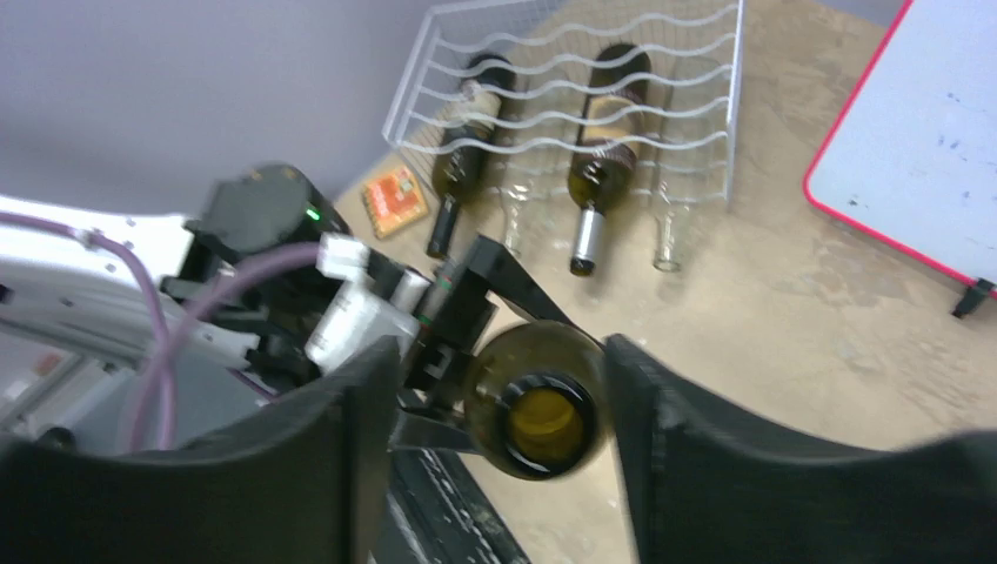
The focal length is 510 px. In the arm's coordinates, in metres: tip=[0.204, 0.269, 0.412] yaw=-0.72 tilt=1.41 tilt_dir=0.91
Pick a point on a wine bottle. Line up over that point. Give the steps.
Wine bottle: pixel (534, 396)
Going straight down, the gripper lands at: (560, 405)
Gap right in the picture ≈ -0.010 m
Gap up in the picture ≈ 0.004 m
Picture right, in the arm's axes = (cos(yaw), sin(yaw)) = (cos(-0.72), sin(-0.72)) = (0.752, -0.659)
Picture up, in the arm's axes = (-sin(yaw), cos(yaw)) = (0.659, 0.752)
Move = gap right · picture right + gap up · picture up = -0.010 · (0.752, -0.659) + 0.004 · (0.659, 0.752) = (-0.005, 0.010) m
Target = tip + move = (0.204, 0.269) + (-0.005, 0.010) = (0.199, 0.279) m
Length of the move = √((-0.005)² + 0.010²) = 0.011 m
Already lined up (within 0.02 m)? 0.011 < 0.02, so yes
